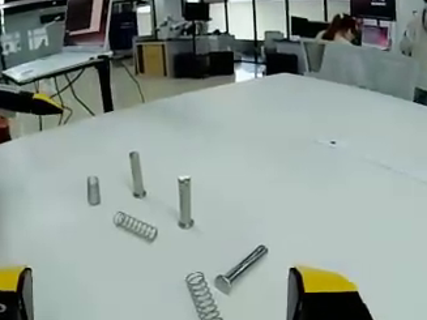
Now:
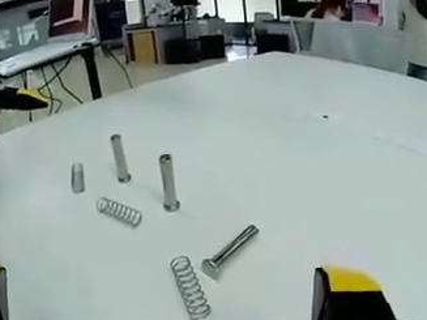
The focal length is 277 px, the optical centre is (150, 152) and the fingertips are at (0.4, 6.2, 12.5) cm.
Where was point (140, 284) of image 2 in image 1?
[155, 296]
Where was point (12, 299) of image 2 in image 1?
[35, 302]
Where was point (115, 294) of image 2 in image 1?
[131, 305]
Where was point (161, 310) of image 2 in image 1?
out of view
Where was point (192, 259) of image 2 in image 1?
[206, 274]
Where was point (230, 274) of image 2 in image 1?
[241, 290]
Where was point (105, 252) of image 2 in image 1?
[121, 265]
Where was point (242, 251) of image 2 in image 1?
[252, 269]
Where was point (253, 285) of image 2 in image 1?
[262, 301]
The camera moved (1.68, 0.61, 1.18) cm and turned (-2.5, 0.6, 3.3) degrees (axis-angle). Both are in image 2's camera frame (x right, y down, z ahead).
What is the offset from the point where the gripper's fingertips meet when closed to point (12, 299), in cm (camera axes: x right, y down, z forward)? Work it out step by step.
In image 1: (35, 302)
Lens distortion: too large to triangulate
Estimated depth ≈ 19.1 cm
Right of the camera ≈ -11.8 cm
Down from the camera ≈ 12.6 cm
From the fingertips = (right, down, depth) − fingertips = (-11.8, 12.6, 19.1) − (0.4, 6.2, 12.5) = (-12.2, 6.4, 6.6) cm
Between the fingers? no
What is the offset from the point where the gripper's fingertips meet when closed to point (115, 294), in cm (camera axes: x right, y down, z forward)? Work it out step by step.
In image 1: (131, 305)
Lens distortion: too large to triangulate
Estimated depth ≈ 19.3 cm
Right of the camera ≈ -2.7 cm
Down from the camera ≈ 10.9 cm
From the fingertips = (right, down, depth) − fingertips = (-2.7, 10.9, 19.3) − (0.4, 6.2, 12.5) = (-3.1, 4.7, 6.8) cm
Between the fingers? no
